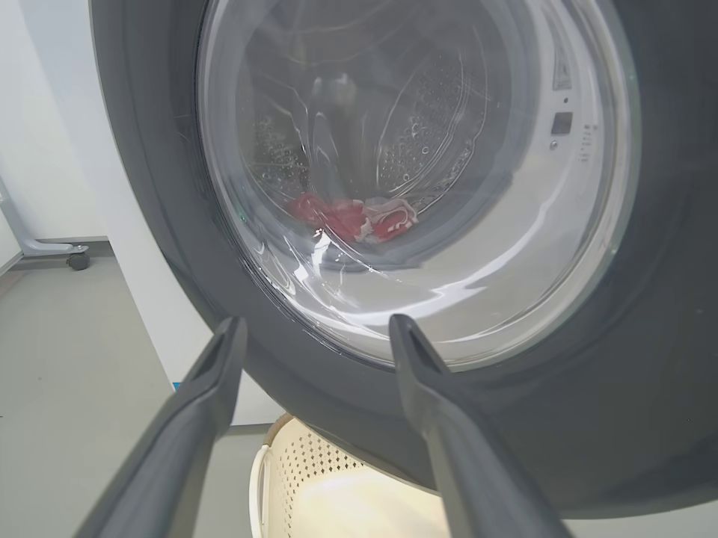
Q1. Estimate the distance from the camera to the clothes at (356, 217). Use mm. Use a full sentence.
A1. The clothes at (356, 217) have a depth from the camera of 420 mm.

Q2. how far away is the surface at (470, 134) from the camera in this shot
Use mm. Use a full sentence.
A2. The distance between the lens and the surface at (470, 134) is 393 mm.

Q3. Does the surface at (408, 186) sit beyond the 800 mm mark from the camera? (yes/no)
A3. no

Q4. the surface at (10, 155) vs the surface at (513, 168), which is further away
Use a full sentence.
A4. When the surface at (10, 155) and the surface at (513, 168) are compared by camera distance, the farther is the surface at (10, 155).

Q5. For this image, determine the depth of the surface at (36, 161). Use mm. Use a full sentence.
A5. From where the picture was taken, the surface at (36, 161) is about 822 mm away.

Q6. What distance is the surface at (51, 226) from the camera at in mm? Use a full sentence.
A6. The distance from the camera to the surface at (51, 226) comes out to 912 mm.

